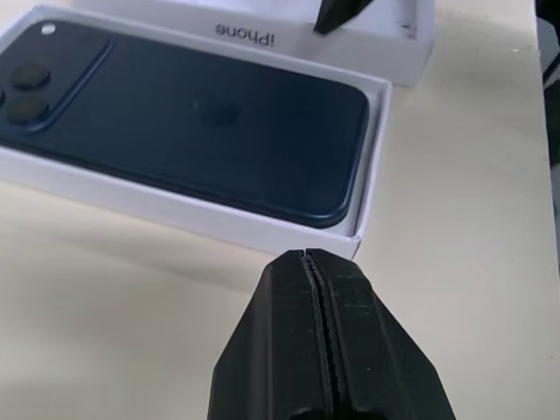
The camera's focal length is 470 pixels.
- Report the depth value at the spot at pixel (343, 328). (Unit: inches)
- Roughly 2.6in from the viewpoint.
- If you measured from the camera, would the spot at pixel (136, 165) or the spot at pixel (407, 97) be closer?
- Looks like the spot at pixel (136, 165).
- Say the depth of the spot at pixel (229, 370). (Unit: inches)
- It's 2.6in away.
